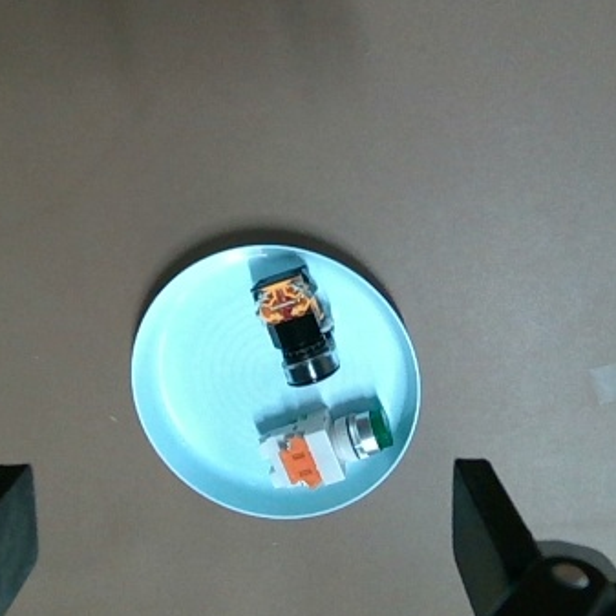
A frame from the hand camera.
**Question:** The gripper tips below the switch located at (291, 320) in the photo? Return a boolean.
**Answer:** True

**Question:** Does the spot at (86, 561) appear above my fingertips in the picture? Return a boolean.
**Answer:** False

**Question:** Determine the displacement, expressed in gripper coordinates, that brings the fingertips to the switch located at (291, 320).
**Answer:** 0.3 in to the right, 1.1 in down, 10.1 in forward

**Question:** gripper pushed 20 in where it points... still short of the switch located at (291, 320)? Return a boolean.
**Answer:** False

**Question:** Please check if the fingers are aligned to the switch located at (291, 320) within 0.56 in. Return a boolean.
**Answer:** False

